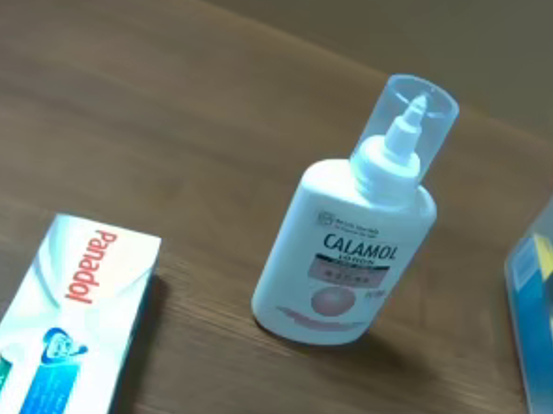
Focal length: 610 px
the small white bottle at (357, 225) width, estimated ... 6.0 cm
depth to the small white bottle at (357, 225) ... 25.4 cm
